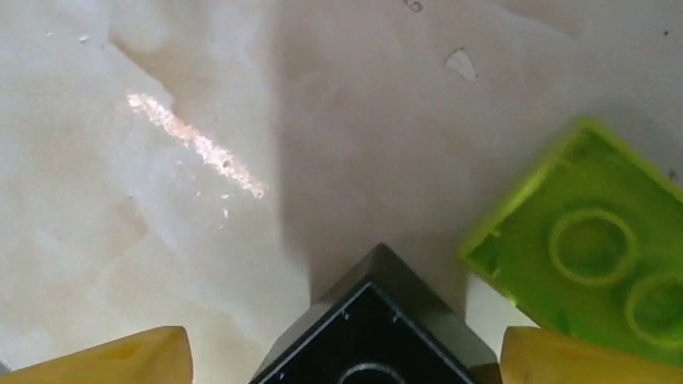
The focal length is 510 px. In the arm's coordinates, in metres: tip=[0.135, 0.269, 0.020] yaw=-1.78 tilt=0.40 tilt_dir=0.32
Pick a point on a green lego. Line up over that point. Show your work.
Green lego: pixel (598, 246)
Going straight down, the gripper lands at: (347, 352)
Offset right in the picture ≈ 0.042 m
Offset up in the picture ≈ 0.022 m
Picture right, in the arm's axes = (cos(yaw), sin(yaw)) = (cos(-1.78), sin(-1.78)) = (-0.208, -0.978)
Picture up, in the arm's axes = (-sin(yaw), cos(yaw)) = (0.978, -0.208)
Move = offset right · picture right + offset up · picture up = 0.042 · (-0.208, -0.978) + 0.022 · (0.978, -0.208) = (0.013, -0.046) m
New position = tip + move = (0.135, 0.269) + (0.013, -0.046) = (0.148, 0.223) m
Distance to move = √(0.013² + (-0.046)²) = 0.048 m
Already lined up (within 0.02 m)? 0.048 ≥ 0.02, so no
